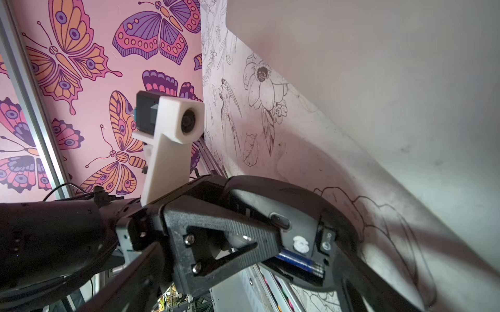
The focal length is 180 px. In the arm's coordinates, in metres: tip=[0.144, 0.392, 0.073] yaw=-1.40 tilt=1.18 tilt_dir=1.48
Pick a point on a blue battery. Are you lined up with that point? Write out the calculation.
Blue battery: pixel (287, 256)
Where the gripper would land if lowered straight down: (292, 237)
Offset right in the image ≈ -0.005 m
Offset up in the image ≈ -0.016 m
Image right, in the arm's axes = (cos(yaw), sin(yaw)) = (cos(-1.40), sin(-1.40)) = (0.170, -0.985)
Image up, in the arm's axes = (-sin(yaw), cos(yaw)) = (0.985, 0.170)
Move = offset right × image right + offset up × image up = -0.005 × (0.170, -0.985) + (-0.016) × (0.985, 0.170) = (-0.017, 0.002) m
New position = tip + move = (0.144, 0.392) + (-0.017, 0.002) = (0.127, 0.394) m
Length of the move = √((-0.017)² + 0.002²) = 0.017 m
Lined up (within 0.02 m)? 0.017 < 0.02, so yes
